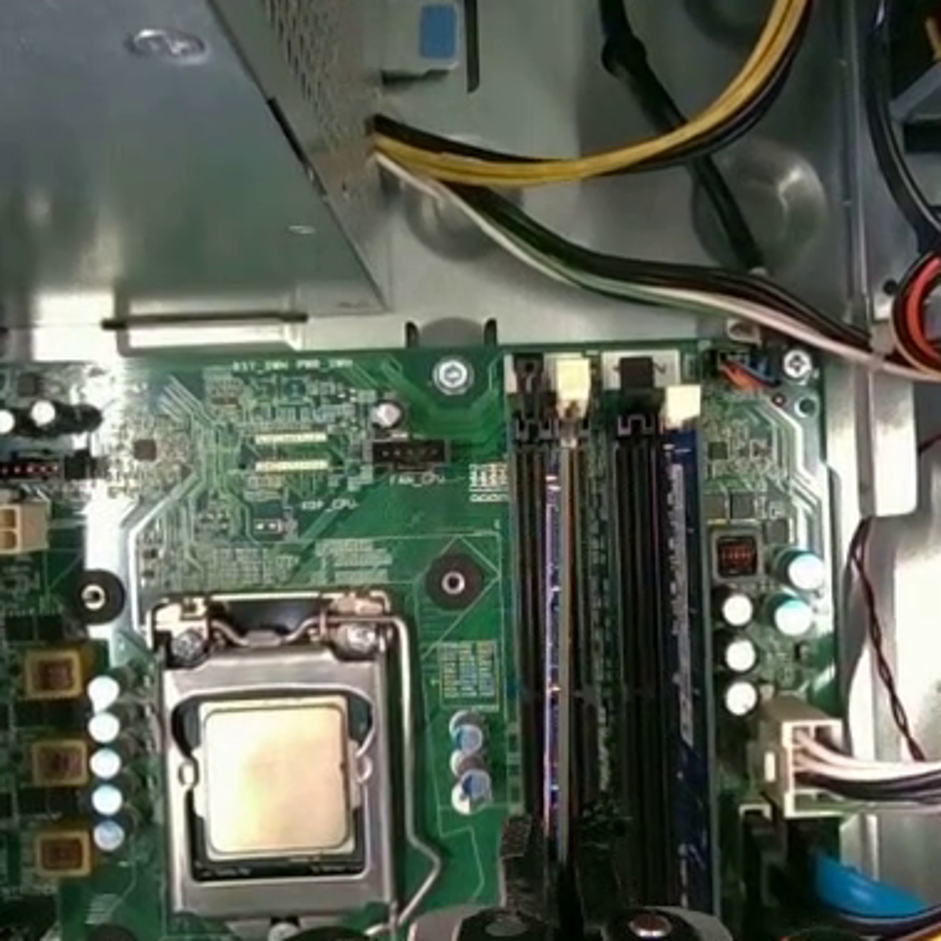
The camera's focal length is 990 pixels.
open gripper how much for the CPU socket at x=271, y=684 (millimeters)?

~46 mm

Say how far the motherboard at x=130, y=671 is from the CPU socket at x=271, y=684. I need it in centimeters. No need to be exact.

~3 cm

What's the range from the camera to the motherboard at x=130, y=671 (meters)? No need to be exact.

~0.20 m

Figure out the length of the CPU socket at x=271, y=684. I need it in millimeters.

~66 mm

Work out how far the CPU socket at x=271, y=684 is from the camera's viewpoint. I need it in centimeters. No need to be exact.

~20 cm

